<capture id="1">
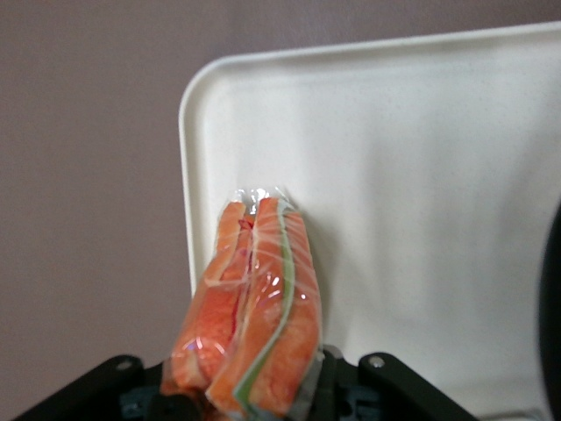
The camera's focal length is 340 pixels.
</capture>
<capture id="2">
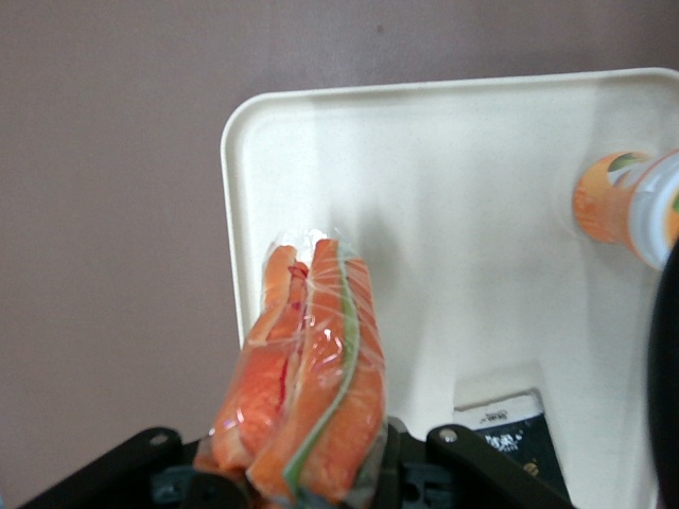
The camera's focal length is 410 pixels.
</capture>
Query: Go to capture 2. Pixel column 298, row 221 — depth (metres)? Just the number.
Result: 0.260
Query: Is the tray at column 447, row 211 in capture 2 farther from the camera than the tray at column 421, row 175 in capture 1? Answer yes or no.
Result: yes
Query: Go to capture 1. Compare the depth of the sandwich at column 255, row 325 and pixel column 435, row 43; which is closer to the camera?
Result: sandwich at column 255, row 325
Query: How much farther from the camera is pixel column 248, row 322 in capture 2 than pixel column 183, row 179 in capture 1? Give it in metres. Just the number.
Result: 0.082
